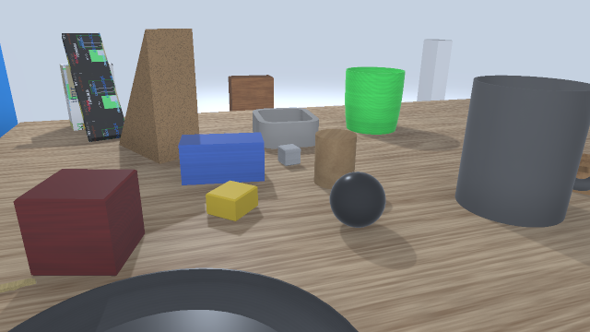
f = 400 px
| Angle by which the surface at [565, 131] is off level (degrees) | 90 |
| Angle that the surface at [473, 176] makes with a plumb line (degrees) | 0 |
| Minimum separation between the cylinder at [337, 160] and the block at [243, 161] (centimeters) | 4.9 |
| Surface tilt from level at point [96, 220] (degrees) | 90 |
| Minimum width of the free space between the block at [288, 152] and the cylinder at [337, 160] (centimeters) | 4.0 |
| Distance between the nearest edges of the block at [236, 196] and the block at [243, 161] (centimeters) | 4.0 |
